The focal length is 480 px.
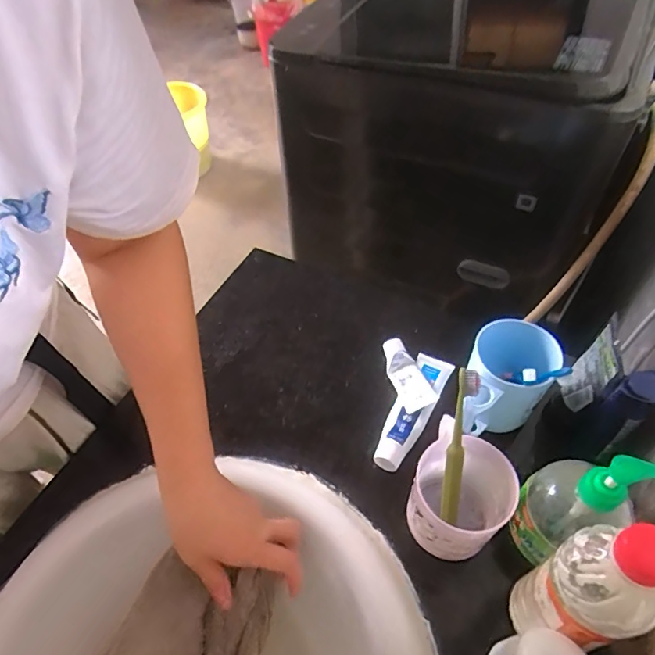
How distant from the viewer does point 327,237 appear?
91.6cm

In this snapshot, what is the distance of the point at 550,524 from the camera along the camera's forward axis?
0.426 metres

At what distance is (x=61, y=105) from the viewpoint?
22.6 cm

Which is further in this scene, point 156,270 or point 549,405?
point 549,405

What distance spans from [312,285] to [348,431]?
0.762 feet

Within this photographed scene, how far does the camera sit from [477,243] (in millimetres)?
871

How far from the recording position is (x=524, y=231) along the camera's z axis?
842 millimetres

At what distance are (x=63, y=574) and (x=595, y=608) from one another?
46.4cm

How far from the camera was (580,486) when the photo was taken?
400 millimetres

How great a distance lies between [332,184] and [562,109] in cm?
36.9

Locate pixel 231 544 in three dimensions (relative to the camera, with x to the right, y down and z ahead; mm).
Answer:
(-80, 182, 401)

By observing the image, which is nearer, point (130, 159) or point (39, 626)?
point (130, 159)

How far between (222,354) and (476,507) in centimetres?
35.2

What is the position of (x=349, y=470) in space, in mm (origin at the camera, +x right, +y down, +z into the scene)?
(24, 156, 523)

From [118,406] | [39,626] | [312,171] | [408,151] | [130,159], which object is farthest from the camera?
[312,171]

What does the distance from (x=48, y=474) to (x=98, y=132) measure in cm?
60.9

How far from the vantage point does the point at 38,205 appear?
10.11 inches

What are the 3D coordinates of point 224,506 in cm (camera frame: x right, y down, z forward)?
(-8.6, 15.0, 40.1)

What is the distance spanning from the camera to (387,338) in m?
0.615

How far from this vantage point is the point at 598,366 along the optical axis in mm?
512

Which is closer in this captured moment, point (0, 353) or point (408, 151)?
point (0, 353)

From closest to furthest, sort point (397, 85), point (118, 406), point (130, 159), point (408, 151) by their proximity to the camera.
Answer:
point (130, 159) < point (118, 406) < point (397, 85) < point (408, 151)

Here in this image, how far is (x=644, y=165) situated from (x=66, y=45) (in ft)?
2.469
